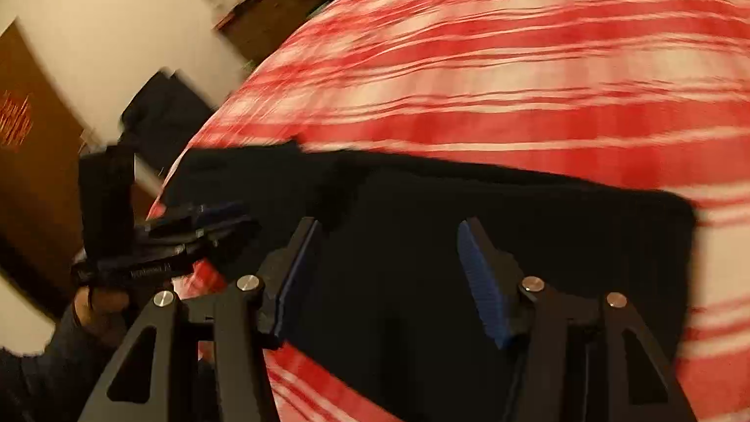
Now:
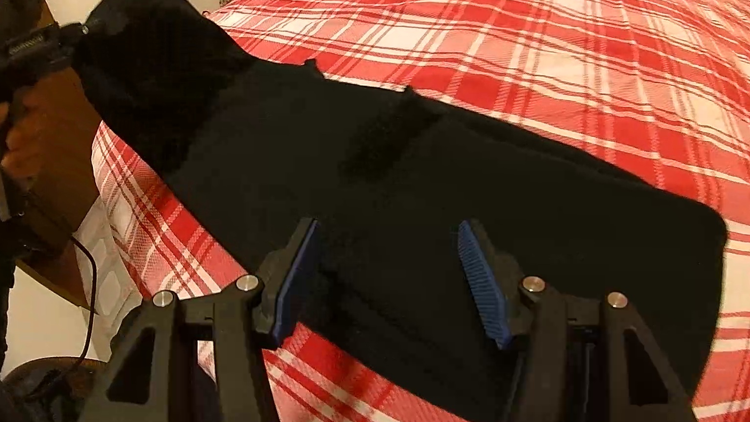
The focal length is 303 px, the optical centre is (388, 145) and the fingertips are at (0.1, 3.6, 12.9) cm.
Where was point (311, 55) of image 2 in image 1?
[297, 130]
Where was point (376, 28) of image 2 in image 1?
[353, 88]
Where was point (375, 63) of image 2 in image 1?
[349, 125]
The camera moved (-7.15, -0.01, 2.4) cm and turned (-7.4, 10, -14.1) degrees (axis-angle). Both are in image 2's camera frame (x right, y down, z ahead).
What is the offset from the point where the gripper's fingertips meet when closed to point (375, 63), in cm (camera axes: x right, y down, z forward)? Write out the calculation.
In image 1: (349, 125)
Lens distortion: small
With the camera's turn undone = (349, 125) rotated by (7.4, -10, 14.1) degrees = (304, 68)
Disparity in x = 304 − 375 = -71 px
Pixels from centre = 304 − 388 = -84 px
Depth = (focal length × move right − pixels from centre × move ahead) ÷ disparity = (303 × (-7.15) − (-84) × 2.4) ÷ (-71) = (-2166.45 − (-201.6)) ÷ (-71) = -1964.85 ÷ (-71) = 27.7 cm
Right of the camera ≈ -1.2 cm
Down from the camera ≈ -7.7 cm
Offset = (right, down, depth) − fingertips = (-1.2, -7.7, 27.7) − (0.1, 3.6, 12.9) = (-1.3, -11.3, 14.8) cm
Between the fingers? no
